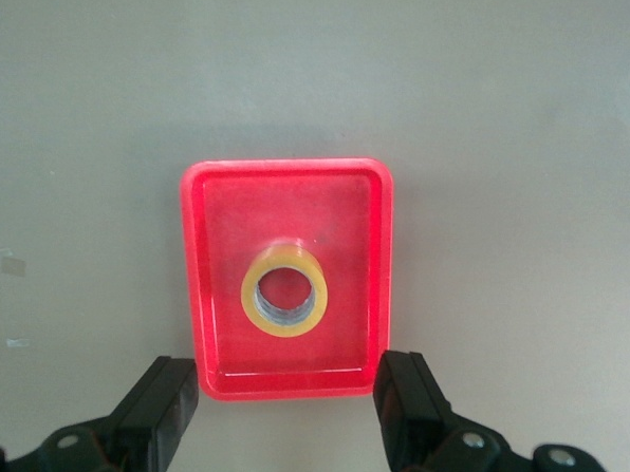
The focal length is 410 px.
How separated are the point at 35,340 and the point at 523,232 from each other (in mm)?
699

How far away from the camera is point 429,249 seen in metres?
0.565

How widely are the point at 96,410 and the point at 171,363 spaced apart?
0.502 meters

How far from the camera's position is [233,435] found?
0.619m

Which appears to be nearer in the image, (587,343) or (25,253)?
(25,253)

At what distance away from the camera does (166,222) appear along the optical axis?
0.541 m

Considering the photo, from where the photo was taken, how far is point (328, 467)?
639mm

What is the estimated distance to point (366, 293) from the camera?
57.5cm

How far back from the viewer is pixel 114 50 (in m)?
0.491

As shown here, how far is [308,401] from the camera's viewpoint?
2.007 feet

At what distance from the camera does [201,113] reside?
0.512m

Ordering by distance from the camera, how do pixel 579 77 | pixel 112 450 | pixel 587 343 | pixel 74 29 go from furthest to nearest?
pixel 587 343, pixel 579 77, pixel 74 29, pixel 112 450

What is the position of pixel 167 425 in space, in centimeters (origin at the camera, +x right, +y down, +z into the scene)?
(-6.0, 7.7, 16.7)

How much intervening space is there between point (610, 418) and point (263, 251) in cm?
60.5

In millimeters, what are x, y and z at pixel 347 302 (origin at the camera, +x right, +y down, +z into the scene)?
(45, 94, 577)

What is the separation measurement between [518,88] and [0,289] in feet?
2.425

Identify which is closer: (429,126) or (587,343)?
(429,126)

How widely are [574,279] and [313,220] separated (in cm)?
38.7

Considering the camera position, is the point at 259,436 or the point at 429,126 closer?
the point at 429,126

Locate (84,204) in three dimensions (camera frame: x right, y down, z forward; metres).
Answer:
(-0.302, -0.041, 0.531)

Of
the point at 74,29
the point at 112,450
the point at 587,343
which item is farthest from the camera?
the point at 587,343

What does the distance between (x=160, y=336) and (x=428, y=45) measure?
529 mm

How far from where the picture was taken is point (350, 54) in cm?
50.4
